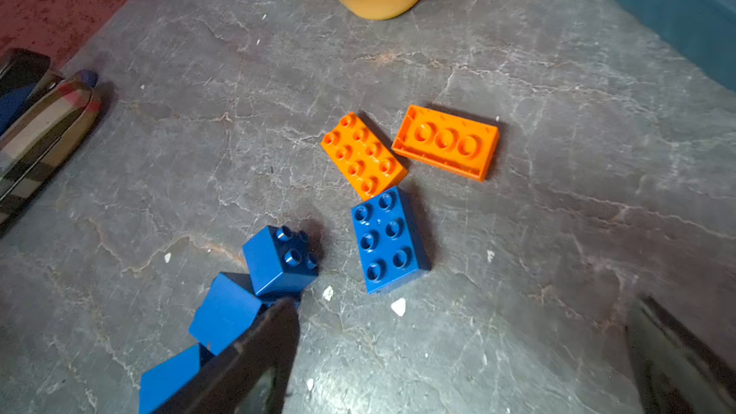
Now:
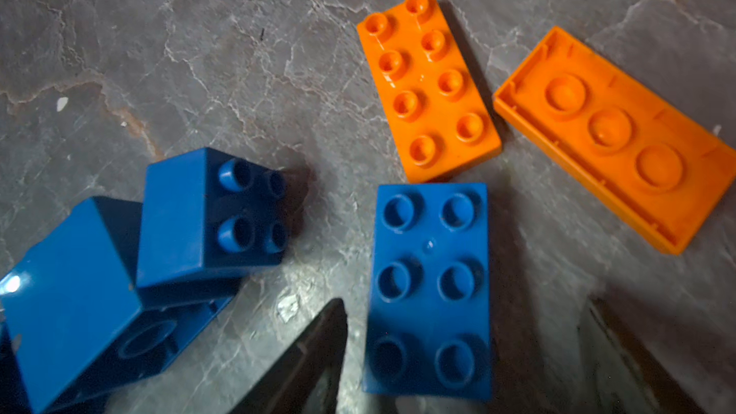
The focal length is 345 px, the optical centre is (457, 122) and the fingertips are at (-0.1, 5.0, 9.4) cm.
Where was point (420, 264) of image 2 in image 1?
[376, 231]
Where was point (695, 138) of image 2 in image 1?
[479, 127]
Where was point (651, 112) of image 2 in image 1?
[461, 124]
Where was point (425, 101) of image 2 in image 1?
[363, 164]
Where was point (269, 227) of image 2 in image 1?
[307, 254]
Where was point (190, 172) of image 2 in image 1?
[263, 239]
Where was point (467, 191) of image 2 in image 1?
[389, 192]
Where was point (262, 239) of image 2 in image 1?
[305, 259]
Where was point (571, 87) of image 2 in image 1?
[426, 128]
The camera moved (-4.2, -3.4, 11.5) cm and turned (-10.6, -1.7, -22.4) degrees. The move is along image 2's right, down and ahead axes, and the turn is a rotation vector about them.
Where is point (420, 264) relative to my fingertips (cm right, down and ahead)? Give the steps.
Same point in image 1: (376, 231)
Lens distortion: small
Corrected for the turn = (376, 231) rotated by (10.6, 1.7, 22.4) degrees = (367, 130)
Parallax in y = 130 - 264 = -134 px
Pixels from centre = 130 - 122 = 8 px
Depth = (focal length × move down - pixels from centre × move ahead) / parallax = (345 × (-3.4) - 8 × 11.5) / (-134) = (-1173 - 92) / (-134) = -1265 / (-134) = 9.4 cm
Right of the camera ≈ -1.0 cm
Down from the camera ≈ 3.6 cm
From the fingertips = (right, down, depth) - fingertips = (-1.0, 3.6, 9.4) - (-0.1, 5.0, 9.4) = (-0.9, -1.4, 0.0) cm
Between the fingers? maybe
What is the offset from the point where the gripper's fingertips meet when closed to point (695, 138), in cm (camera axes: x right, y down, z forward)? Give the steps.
Same point in image 1: (479, 127)
Lens distortion: small
Corrected for the turn = (479, 127) rotated by (10.6, 1.7, 22.4) degrees = (498, 74)
Parallax in x = 498 - 695 = -197 px
Pixels from centre = 498 - 457 = 41 px
Depth = (focal length × move right - pixels from centre × move ahead) / parallax = (345 × (-4.2) - 41 × 11.5) / (-197) = (-1449 - 471.5) / (-197) = -1920.5 / (-197) = 9.7 cm
Right of the camera = (x - centre x) × depth / focal length = (695 - 457) × 9.7 / 345 = 6.7 cm
Down from the camera = (y - centre y) × depth / focal length = (138 - 122) × 9.7 / 345 = 0.4 cm
From the fingertips = (right, down, depth) - fingertips = (6.7, 0.4, 9.7) - (-0.1, 5.0, 9.4) = (6.8, -4.6, 0.3) cm
Between the fingers? no
